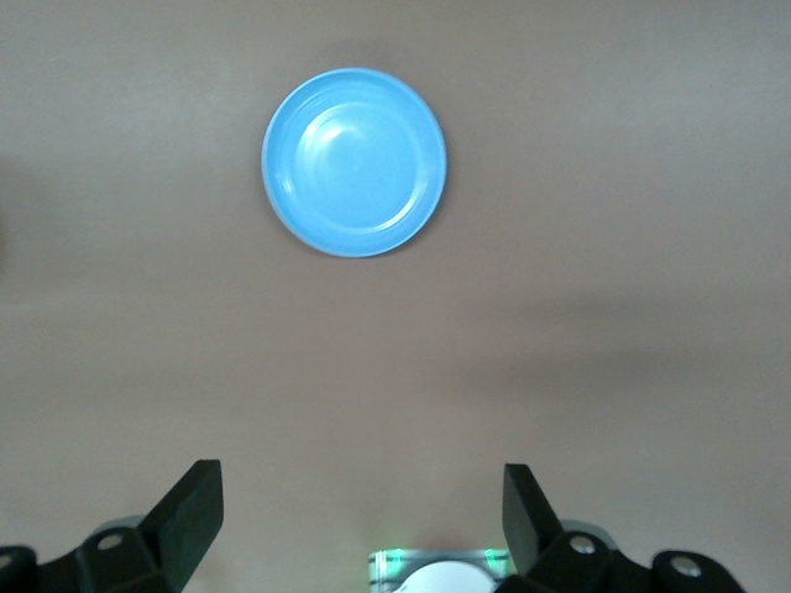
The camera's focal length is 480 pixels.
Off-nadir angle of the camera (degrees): 12 deg
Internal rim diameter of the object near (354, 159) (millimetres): 182 millimetres
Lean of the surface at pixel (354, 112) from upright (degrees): 88 deg
